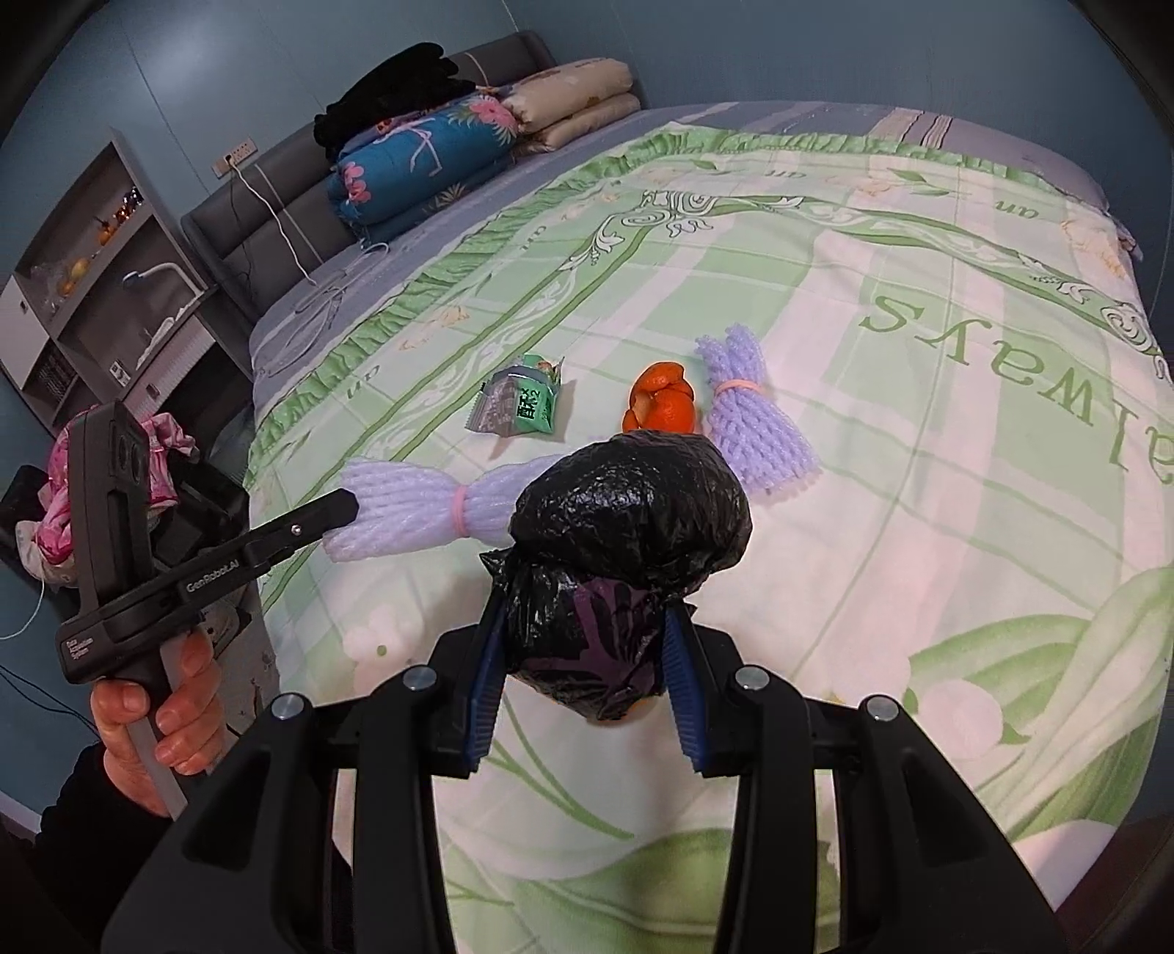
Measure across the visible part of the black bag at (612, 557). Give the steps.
True size ≈ 4.6 cm
Endpoints: (518, 502), (678, 597)
Apparent size = √((678 − 518)² + (597 − 502)²) = 186 px
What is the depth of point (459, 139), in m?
1.067
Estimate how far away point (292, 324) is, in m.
1.058
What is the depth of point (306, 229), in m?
1.323
